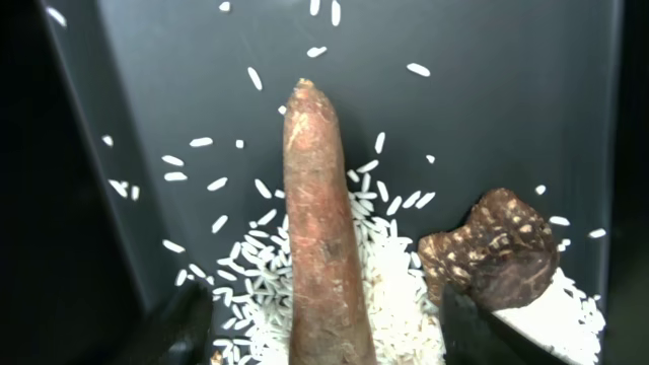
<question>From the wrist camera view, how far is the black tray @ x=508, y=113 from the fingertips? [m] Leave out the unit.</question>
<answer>0.083</answer>
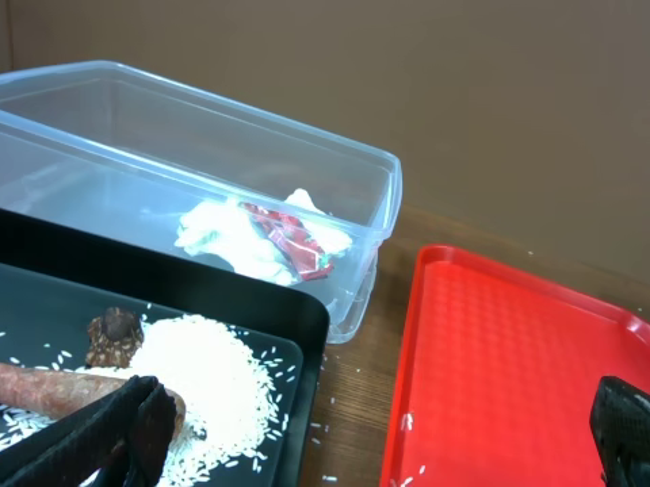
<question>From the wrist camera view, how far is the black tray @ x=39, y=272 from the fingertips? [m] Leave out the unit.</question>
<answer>0.327</answer>
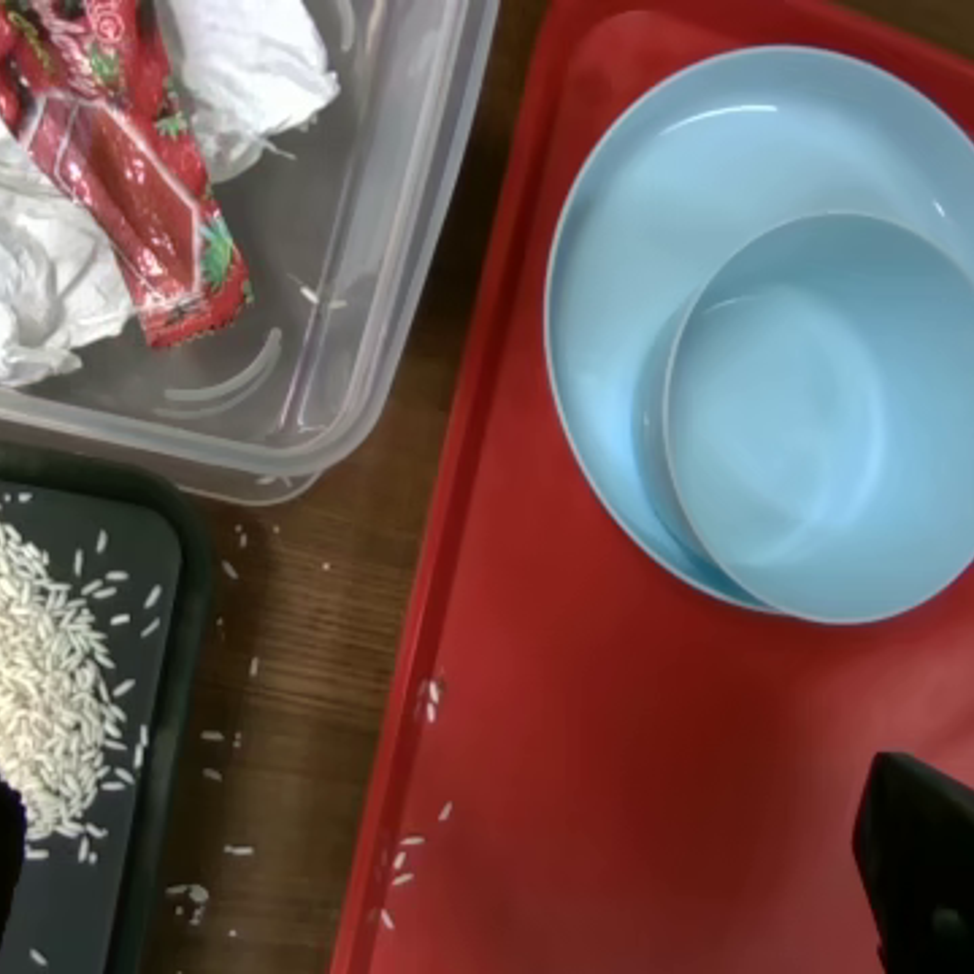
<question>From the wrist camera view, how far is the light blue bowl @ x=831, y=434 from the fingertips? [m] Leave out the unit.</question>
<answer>0.257</answer>
